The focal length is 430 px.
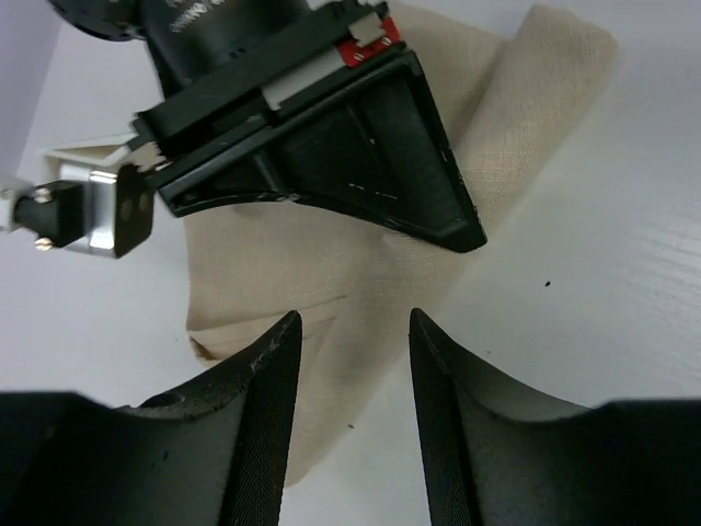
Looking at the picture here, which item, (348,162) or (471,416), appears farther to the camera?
(348,162)

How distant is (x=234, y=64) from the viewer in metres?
0.137

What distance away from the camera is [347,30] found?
13.5cm

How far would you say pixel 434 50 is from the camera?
8.86 inches

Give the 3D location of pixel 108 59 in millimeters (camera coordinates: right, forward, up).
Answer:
(-236, 405, 196)

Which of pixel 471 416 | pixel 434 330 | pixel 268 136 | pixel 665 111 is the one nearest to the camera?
pixel 471 416

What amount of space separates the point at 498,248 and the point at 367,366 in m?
0.089

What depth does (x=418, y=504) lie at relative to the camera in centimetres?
20.3

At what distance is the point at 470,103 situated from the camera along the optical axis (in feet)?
0.697

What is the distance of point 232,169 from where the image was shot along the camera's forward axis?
153 mm

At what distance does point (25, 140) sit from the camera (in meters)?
0.486

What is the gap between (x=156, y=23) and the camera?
0.502ft

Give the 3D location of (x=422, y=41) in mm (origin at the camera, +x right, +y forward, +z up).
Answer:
(35, 229, 120)

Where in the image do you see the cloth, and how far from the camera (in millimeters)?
(319, 275), 247 millimeters

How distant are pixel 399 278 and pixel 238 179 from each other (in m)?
0.094

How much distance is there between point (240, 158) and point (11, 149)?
0.491m

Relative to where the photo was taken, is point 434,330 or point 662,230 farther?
point 662,230

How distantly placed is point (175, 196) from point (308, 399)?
13.7 cm
